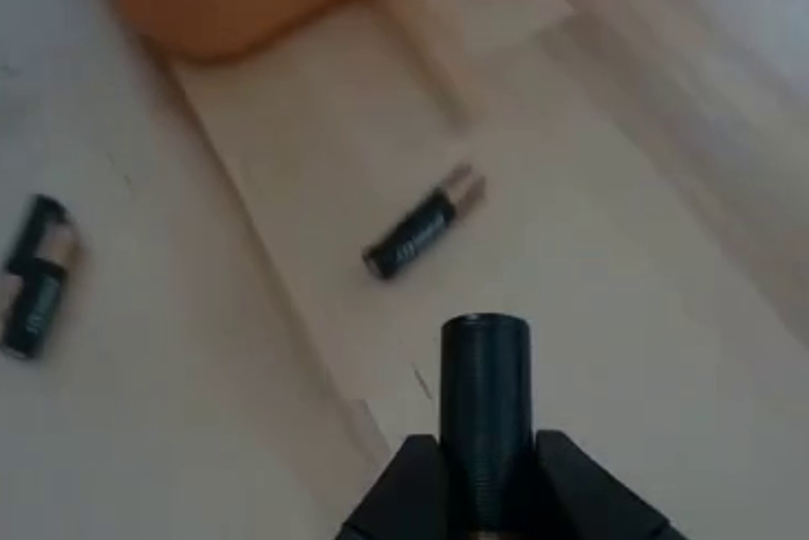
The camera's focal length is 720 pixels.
[request] How wide do my fingers need to spread to hold the black-and-copper battery located at <27, 296>?
(A) 2.0 centimetres
(B) 3.6 centimetres
[reply] (A) 2.0 centimetres
[request] how far away is the black-and-copper battery located at <27, 296> from the dark-and-gold battery located at <457, 192>
(A) 28.8 centimetres
(B) 13.3 centimetres
[reply] (B) 13.3 centimetres
